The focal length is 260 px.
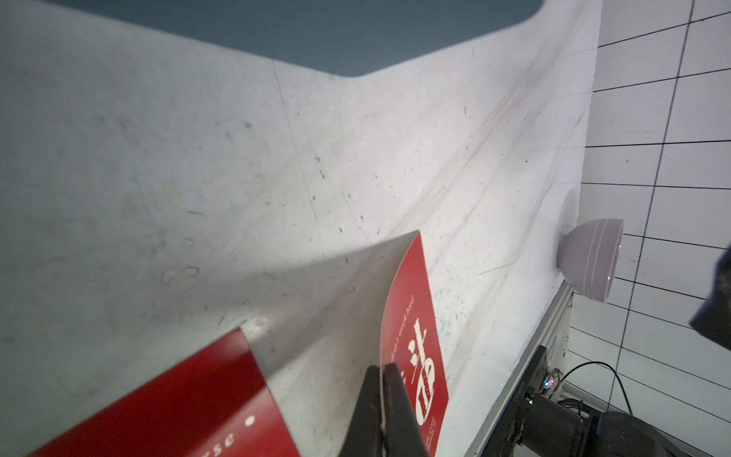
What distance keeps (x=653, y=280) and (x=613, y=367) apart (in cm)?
21.4

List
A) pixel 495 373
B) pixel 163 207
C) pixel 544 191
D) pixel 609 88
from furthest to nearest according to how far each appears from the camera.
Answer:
pixel 609 88 > pixel 544 191 > pixel 495 373 > pixel 163 207

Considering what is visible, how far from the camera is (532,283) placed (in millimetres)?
324

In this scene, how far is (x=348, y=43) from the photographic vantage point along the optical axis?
9.4 centimetres

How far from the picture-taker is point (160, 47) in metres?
0.061

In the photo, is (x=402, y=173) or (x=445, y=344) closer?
(x=402, y=173)

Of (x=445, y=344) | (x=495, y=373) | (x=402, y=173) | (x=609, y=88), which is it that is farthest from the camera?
(x=609, y=88)

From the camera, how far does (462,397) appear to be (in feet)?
0.724

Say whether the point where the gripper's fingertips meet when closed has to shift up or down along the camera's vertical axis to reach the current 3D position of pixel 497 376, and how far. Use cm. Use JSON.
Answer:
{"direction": "down", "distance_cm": 10.4}

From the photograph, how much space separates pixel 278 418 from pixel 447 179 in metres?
0.137

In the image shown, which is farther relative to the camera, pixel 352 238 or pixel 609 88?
pixel 609 88

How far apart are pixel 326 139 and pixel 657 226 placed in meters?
0.557

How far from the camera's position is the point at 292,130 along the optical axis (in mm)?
85

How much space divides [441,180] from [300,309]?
101mm

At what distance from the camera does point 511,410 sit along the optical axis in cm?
31.1

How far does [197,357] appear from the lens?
0.076m

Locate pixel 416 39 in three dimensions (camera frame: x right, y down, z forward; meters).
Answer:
(0.019, -0.081, 0.117)

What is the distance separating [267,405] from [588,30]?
504mm

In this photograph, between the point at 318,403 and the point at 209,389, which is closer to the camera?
the point at 209,389

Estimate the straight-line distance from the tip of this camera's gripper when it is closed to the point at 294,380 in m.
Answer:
0.033

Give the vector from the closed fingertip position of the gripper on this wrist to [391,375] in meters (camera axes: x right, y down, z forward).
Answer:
(0.005, -0.004, -0.010)

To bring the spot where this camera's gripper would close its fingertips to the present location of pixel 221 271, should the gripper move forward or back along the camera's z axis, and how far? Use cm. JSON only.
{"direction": "back", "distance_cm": 1.8}

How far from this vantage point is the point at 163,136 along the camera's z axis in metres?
0.064

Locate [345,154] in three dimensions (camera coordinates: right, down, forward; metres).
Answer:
(-0.011, -0.027, 0.101)

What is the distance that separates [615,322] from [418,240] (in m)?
0.590

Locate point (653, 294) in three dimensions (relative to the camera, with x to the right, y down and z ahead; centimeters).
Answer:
(47.8, 10.6, 43.7)

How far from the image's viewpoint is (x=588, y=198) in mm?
457
